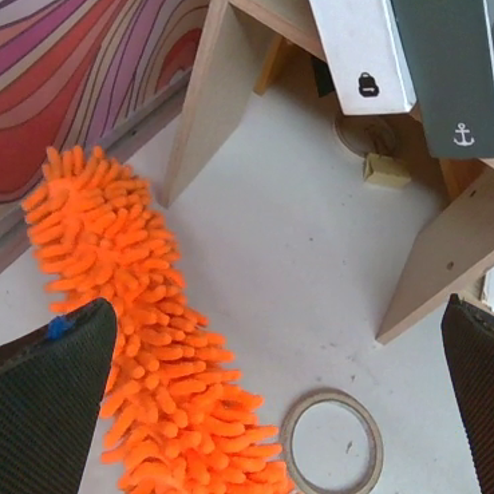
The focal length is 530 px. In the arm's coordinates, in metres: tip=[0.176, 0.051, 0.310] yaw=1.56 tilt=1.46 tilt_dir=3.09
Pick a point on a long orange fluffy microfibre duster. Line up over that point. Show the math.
Long orange fluffy microfibre duster: pixel (205, 482)
Spot straight below the gripper: (182, 432)
Gap right in the image ≈ 0.013 m
Gap up in the image ≈ -0.023 m
Image right, in the arm's axes = (cos(yaw), sin(yaw)) = (cos(1.56), sin(1.56)) = (0.011, 1.000)
Image up, in the arm's axes = (-sin(yaw), cos(yaw)) = (-1.000, 0.011)
Move = gap right × image right + gap up × image up = 0.013 × (0.011, 1.000) + (-0.023) × (-1.000, 0.011) = (0.023, 0.013) m
New position = tip + move = (0.176, 0.051) + (0.023, 0.013) = (0.199, 0.064) m
Distance to move = √(0.023² + 0.013²) = 0.026 m
Lined up before the move (within 0.02 m)? 0.026 ≥ 0.02, so no
